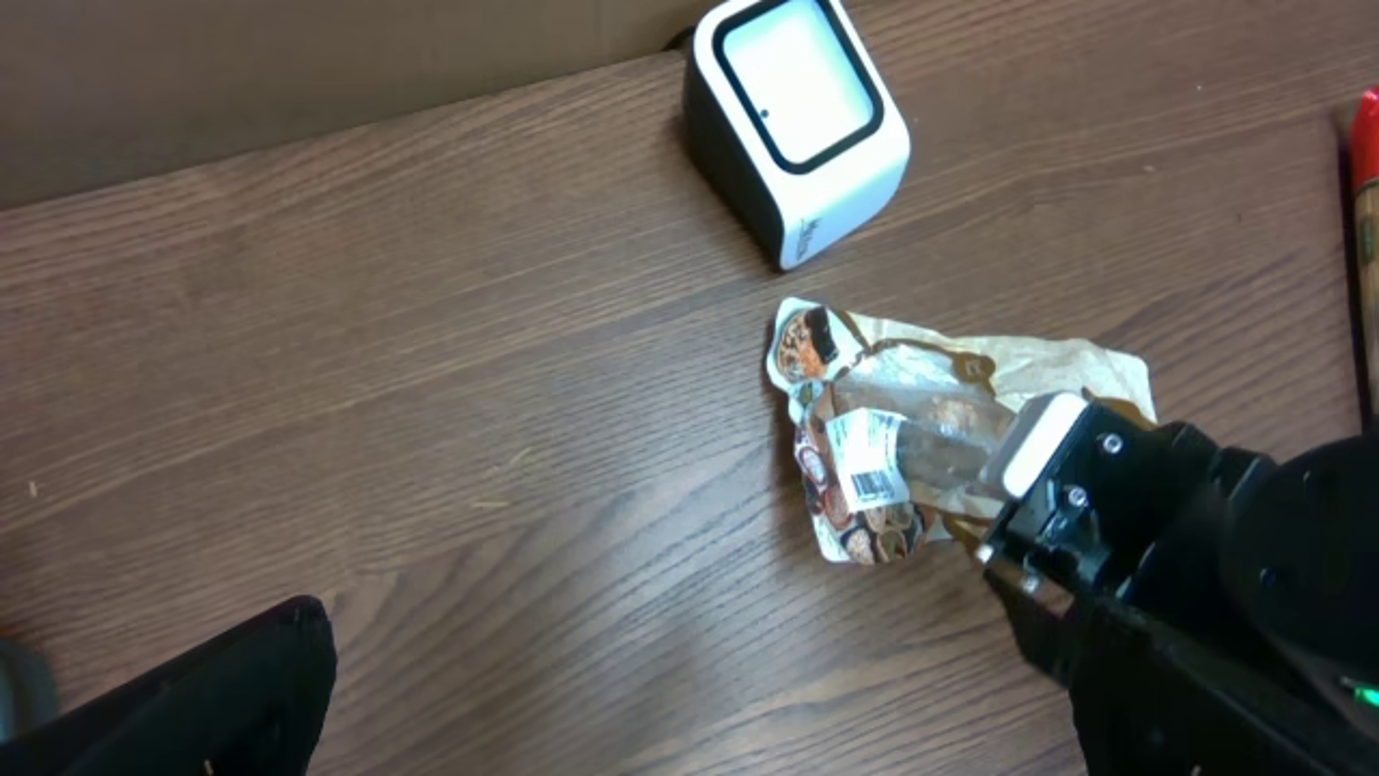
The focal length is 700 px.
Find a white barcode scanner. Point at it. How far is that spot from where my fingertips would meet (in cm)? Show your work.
Where the fingertips would meet: at (686, 638), depth ≈ 9.5 cm
White barcode scanner: at (798, 136), depth ≈ 35.2 cm
Forward = object depth - fingertip depth = 35.2 - 9.5 = 25.7 cm
Right of the fingertips ≈ 5.4 cm
Down from the fingertips ≈ -16.1 cm
Distance = sqrt(forward^2 + right^2 + down^2) = sqrt(25.7^2 + 5.4^2 + (-16.1)^2) = 30.8 cm
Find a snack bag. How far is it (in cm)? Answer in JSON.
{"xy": [888, 507], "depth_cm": 33.4}
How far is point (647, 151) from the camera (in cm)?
42.3
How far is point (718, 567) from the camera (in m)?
0.36
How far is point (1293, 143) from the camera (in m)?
0.47
